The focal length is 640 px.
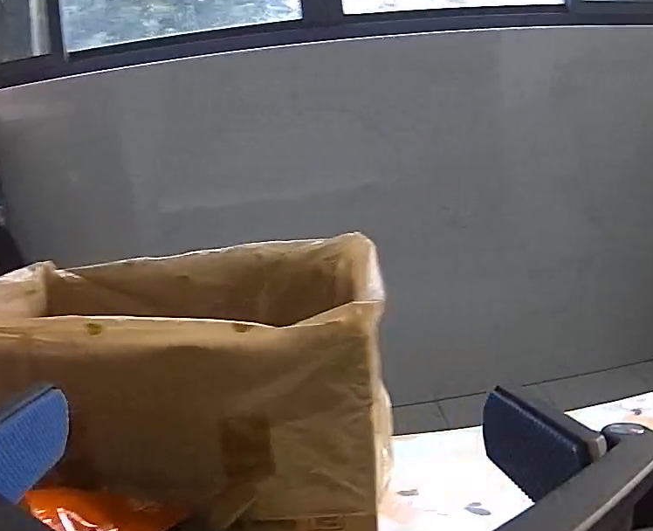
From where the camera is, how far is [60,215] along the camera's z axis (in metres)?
1.58

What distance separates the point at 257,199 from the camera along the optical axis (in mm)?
1603

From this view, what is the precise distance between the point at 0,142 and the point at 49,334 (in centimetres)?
140.7

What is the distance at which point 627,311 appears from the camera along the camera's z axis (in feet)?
5.69

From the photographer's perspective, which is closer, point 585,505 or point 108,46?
point 585,505

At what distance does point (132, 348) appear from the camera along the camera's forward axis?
1.131 ft

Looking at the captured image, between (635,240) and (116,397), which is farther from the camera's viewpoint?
(635,240)

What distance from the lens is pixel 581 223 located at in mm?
1668

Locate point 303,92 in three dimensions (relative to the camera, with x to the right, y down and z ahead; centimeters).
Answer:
(-5.3, -41.9, 155.1)

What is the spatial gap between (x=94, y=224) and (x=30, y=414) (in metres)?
1.58

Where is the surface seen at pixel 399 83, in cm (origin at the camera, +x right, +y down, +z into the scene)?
(18.3, -44.4, 155.9)

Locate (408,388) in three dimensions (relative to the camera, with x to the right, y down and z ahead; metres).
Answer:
(0.224, 0.333, 1.753)

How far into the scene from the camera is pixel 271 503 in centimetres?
36.5

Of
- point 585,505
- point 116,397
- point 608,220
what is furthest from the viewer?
point 608,220

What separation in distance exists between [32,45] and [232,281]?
1457mm

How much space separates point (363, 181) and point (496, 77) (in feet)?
1.42

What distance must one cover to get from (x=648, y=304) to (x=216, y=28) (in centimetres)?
143.0

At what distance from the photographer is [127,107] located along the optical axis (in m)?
1.53

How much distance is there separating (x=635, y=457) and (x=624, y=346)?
6.180ft

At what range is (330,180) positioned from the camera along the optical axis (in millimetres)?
1603

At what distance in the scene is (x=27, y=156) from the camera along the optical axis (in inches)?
60.71

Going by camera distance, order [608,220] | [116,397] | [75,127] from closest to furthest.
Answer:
[116,397]
[75,127]
[608,220]

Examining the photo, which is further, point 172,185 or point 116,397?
point 172,185
